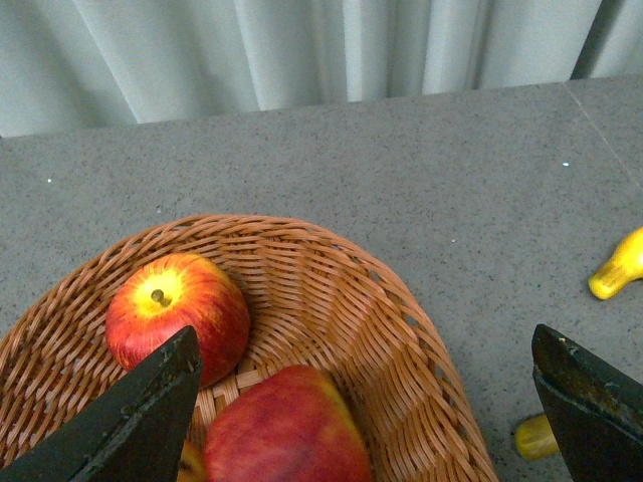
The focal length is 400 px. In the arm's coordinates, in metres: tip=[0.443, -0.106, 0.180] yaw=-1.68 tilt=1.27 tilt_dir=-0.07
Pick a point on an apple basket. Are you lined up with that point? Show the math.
Apple basket: at (332, 310)
Going straight down, the gripper lands at: (359, 440)
Error right in the picture ≈ -0.012 m
Error up in the picture ≈ 0.081 m
Picture right, in the arm's axes = (cos(yaw), sin(yaw)) = (cos(-1.68), sin(-1.68)) = (-0.109, -0.994)
Picture up, in the arm's axes = (-sin(yaw), cos(yaw)) = (0.994, -0.109)
Move = error right × picture right + error up × picture up = -0.012 × (-0.109, -0.994) + 0.081 × (0.994, -0.109) = (0.082, 0.003) m
New position = tip + move = (0.443, -0.106) + (0.082, 0.003) = (0.525, -0.103) m
Length of the move = √(0.082² + 0.003²) = 0.082 m
Lined up (within 0.02 m)? 0.082 ≥ 0.02, so no
